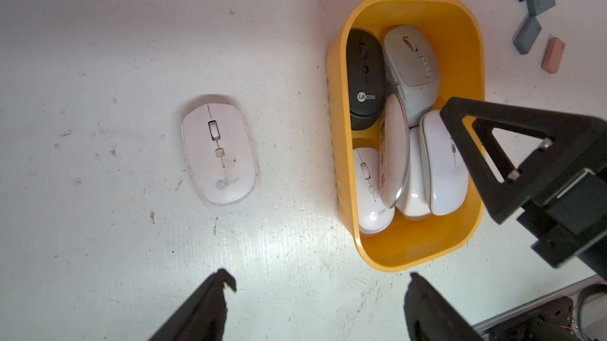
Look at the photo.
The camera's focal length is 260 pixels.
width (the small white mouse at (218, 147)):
5.6cm
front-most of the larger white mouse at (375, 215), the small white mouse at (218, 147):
the small white mouse
